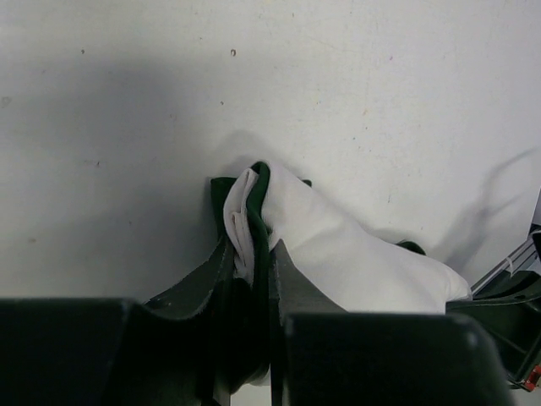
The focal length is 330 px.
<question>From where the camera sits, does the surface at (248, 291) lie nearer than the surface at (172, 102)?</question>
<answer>yes</answer>
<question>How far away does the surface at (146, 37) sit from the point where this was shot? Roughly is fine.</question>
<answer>about 12 cm</answer>
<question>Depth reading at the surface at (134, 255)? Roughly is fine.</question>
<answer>about 14 cm</answer>
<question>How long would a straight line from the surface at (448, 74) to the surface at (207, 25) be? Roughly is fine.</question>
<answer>about 22 cm</answer>
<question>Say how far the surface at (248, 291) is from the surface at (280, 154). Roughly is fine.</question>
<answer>about 9 cm</answer>
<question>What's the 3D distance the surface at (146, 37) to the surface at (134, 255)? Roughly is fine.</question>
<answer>about 9 cm</answer>
